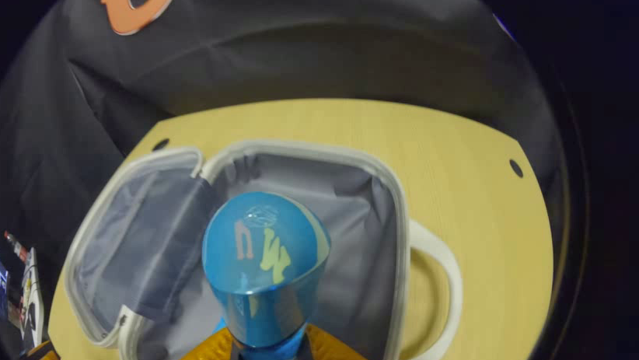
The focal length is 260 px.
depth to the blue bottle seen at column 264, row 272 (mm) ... 61
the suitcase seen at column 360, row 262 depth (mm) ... 220
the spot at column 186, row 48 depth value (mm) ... 366
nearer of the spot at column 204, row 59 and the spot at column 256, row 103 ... spot at column 204, row 59
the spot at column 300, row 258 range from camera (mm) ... 67
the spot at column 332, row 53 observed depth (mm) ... 447
